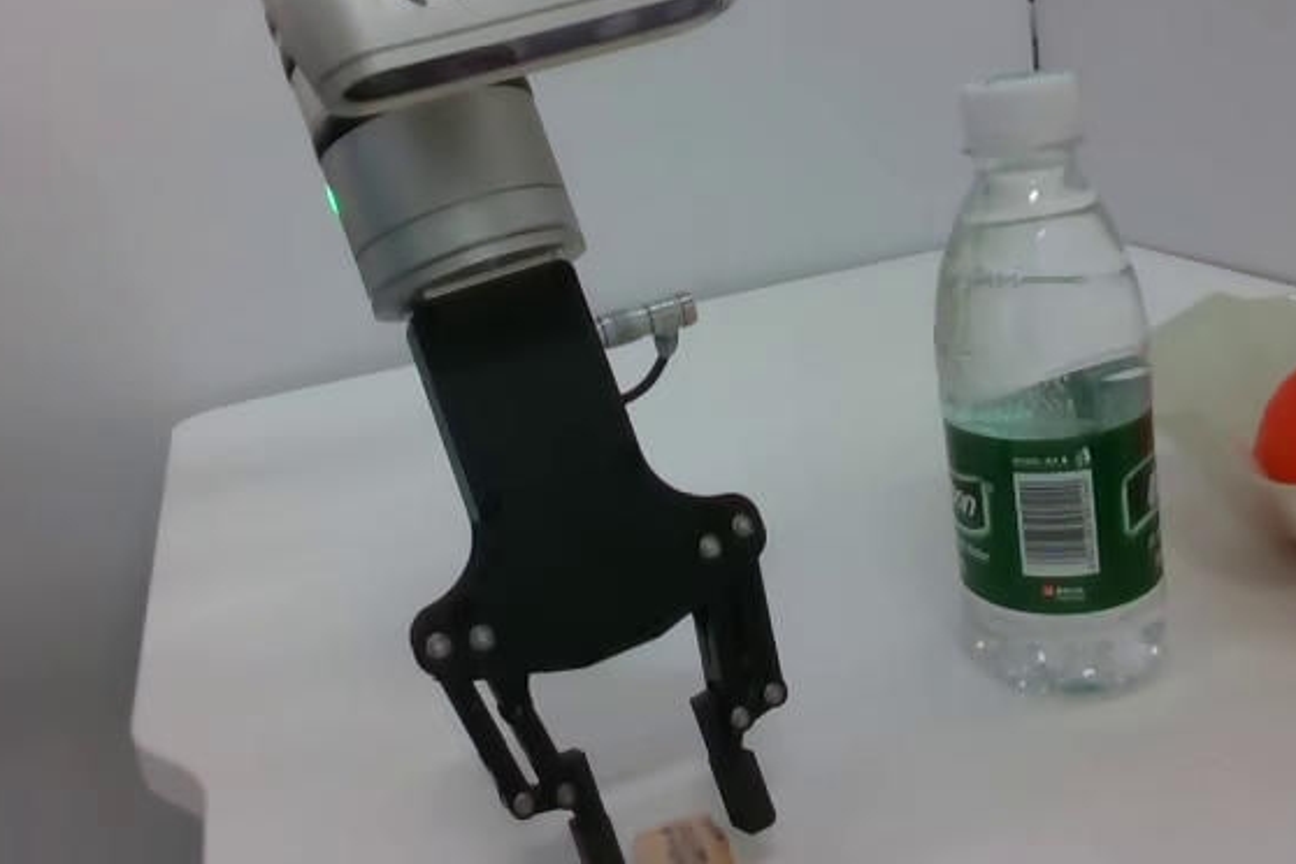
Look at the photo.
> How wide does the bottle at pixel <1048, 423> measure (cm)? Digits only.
5.8
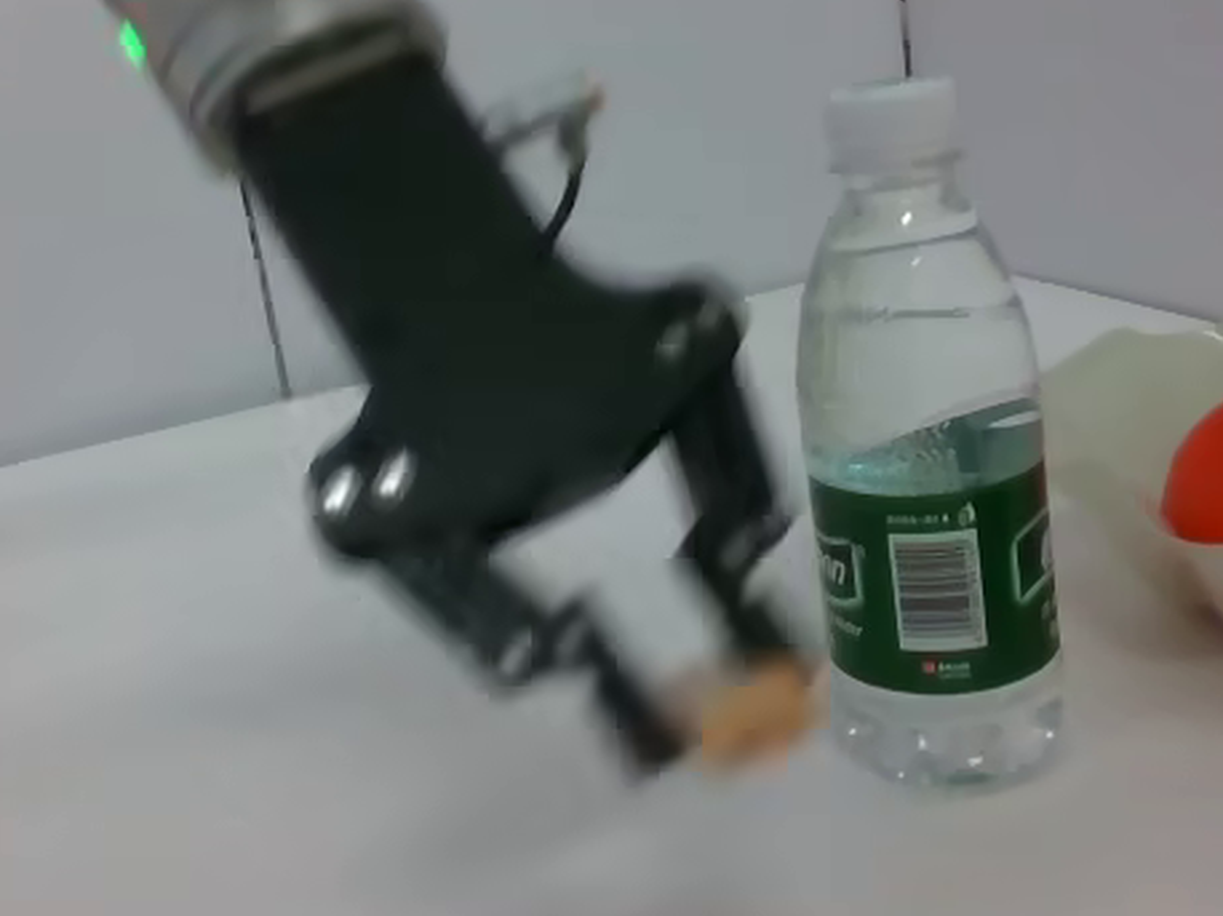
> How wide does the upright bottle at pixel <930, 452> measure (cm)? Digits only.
5.8
